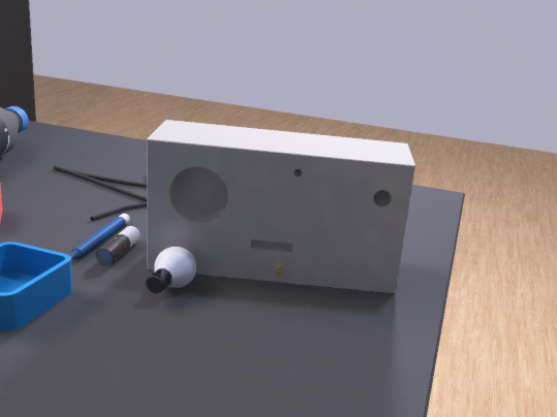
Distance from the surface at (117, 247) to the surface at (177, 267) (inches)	2.9
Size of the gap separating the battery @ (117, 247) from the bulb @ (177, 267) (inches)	1.7
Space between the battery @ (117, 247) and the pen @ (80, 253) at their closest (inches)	0.5
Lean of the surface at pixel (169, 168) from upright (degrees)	0
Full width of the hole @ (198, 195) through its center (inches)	1.7
